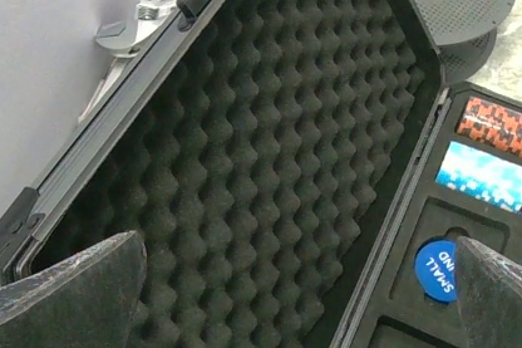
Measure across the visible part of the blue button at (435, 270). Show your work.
Physical size ≈ 4.5 cm
Edges: (434, 241), (436, 299)
Size in the image = √((436 − 434)² + (299 − 241)²) = 58 px
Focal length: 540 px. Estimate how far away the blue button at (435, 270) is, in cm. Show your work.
Distance = focal length × physical size / size in the image = 540 × 4.5 / 58 = 41.9 cm
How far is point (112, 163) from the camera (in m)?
0.260
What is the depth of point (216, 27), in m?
0.302
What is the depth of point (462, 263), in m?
0.142
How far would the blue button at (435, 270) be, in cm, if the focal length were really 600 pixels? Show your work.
Distance = focal length × physical size / size in the image = 600 × 4.5 / 58 = 46.6 cm
